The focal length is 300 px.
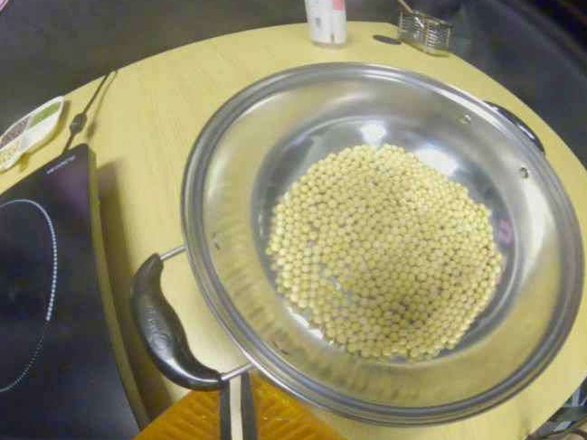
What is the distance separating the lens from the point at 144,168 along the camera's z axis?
26.6 cm

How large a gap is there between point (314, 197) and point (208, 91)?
0.774 ft

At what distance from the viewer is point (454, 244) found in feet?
0.667

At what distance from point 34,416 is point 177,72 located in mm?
506

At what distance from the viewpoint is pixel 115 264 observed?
0.210 metres

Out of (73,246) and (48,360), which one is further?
(73,246)

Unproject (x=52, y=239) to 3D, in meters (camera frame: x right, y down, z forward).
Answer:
(-0.176, 0.010, 0.161)

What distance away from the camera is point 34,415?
8.7cm

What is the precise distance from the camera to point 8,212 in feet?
0.577

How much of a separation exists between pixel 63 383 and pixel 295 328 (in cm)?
15.6

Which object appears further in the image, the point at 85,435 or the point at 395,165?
the point at 395,165

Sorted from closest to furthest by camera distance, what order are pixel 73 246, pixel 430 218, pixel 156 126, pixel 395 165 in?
pixel 73 246
pixel 430 218
pixel 395 165
pixel 156 126

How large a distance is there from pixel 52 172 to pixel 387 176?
0.304m

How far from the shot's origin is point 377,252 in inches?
7.96

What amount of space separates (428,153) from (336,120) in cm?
8.9

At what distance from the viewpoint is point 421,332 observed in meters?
0.171

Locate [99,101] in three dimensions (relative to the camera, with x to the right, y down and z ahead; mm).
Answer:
(-293, -236, 357)

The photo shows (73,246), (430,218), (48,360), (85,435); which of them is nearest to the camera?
(85,435)

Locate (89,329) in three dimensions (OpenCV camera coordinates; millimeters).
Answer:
(-120, 72, 129)

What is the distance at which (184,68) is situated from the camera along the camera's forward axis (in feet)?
1.256

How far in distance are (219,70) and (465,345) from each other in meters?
0.461

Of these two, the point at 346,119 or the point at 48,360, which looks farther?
the point at 346,119

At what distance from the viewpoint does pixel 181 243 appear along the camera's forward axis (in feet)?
0.722
